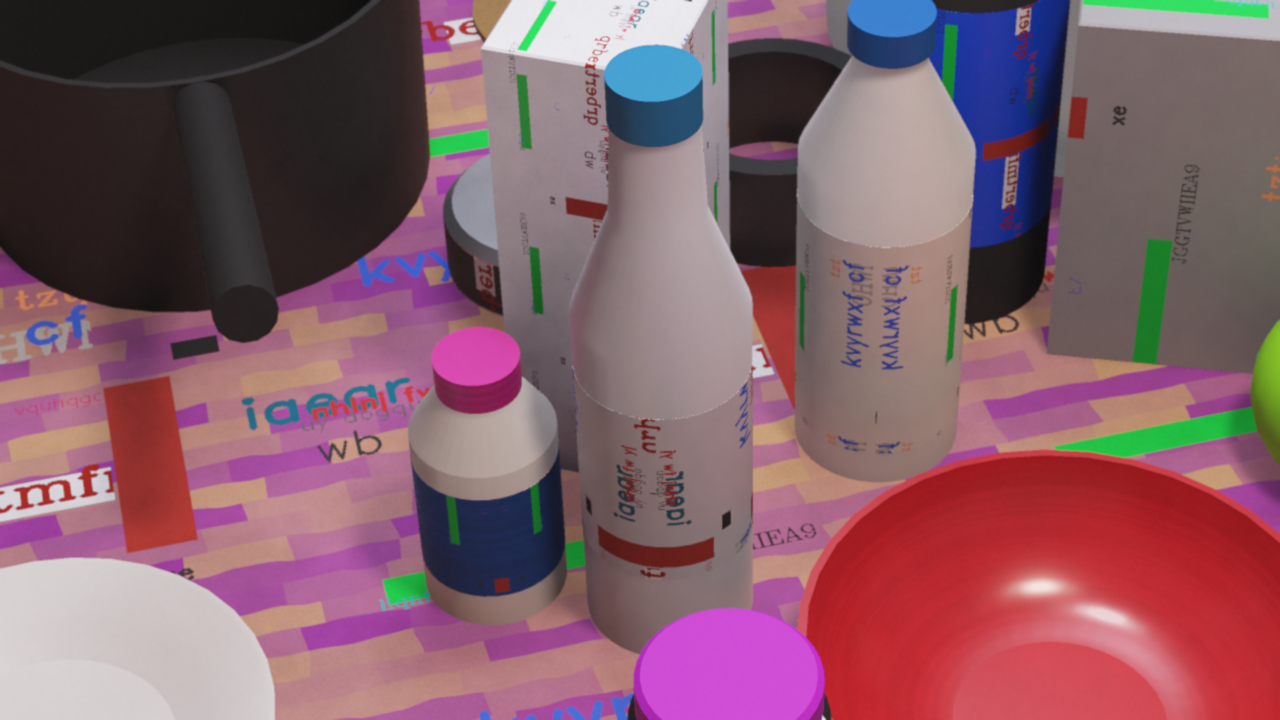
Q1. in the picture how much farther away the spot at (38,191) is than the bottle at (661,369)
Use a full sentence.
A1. From the camera, the spot at (38,191) is more distant than the bottle at (661,369) by 0.215 metres.

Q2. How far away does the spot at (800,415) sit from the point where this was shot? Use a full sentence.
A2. From the lens, the spot at (800,415) is about 1.002 metres away.

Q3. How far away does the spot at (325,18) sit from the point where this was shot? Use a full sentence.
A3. The camera's distance to the spot at (325,18) comes out to 1.201 metres.

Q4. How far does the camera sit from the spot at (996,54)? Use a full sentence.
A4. In camera coordinates, the spot at (996,54) has a depth of 0.975 metres.

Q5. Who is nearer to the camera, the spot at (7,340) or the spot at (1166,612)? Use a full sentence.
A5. Looking at the spot at (7,340) and the spot at (1166,612), the camera sits closer to the spot at (1166,612).

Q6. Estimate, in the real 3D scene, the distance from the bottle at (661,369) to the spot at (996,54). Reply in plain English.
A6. Straight-line distance, the bottle at (661,369) to the spot at (996,54): 0.216 metres.

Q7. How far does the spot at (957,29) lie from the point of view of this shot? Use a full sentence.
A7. From where the picture was taken, the spot at (957,29) is about 0.968 metres away.

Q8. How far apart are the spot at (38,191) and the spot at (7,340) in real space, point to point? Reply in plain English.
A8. Straight-line distance, the spot at (38,191) to the spot at (7,340): 0.064 metres.

